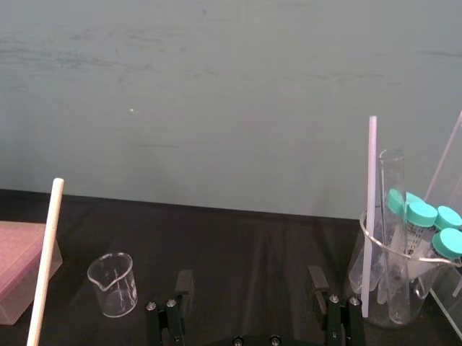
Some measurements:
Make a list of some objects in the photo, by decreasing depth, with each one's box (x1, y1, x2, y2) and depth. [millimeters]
pink plastic box: [0, 221, 62, 324]; 280 mm
small glass beaker: [87, 253, 138, 318]; 279 mm
small glass beaker: [344, 213, 462, 328]; 238 mm

